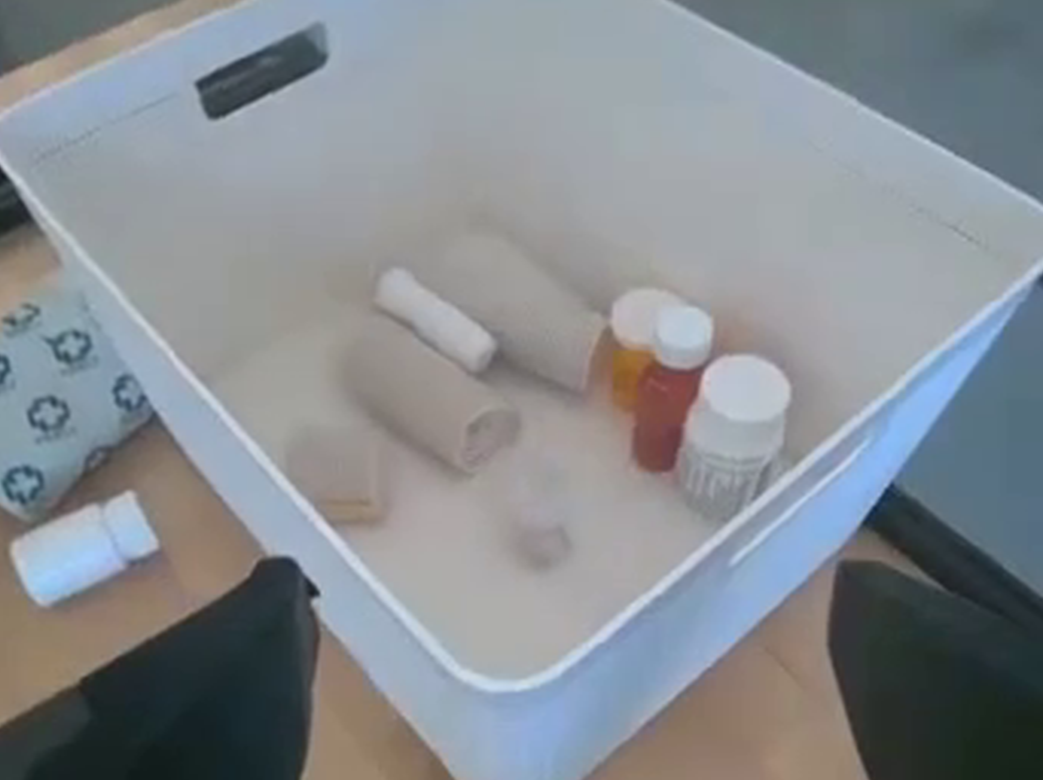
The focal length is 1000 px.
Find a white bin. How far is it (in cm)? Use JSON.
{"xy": [538, 108], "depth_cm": 60.0}
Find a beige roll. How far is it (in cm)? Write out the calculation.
Position in the image: (410, 385)
Edge pixels: (349, 346), (497, 448)
Span in the image = sqrt((497 - 349)**2 + (448 - 346)**2) = 180 px
True span ~ 10.9 cm
Distance = focal length * true span / span in the image = 1000 * 10.9 / 180 = 60.6 cm
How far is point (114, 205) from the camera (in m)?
0.51
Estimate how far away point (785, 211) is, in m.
0.48
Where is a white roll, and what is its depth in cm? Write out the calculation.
Position in the image: (410, 303)
Edge pixels: (379, 280), (490, 360)
Span in the image = sqrt((490 - 379)**2 + (360 - 280)**2) = 137 px
True span ~ 8.7 cm
Distance = focal length * true span / span in the image = 1000 * 8.7 / 137 = 63.5 cm
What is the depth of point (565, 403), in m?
0.60
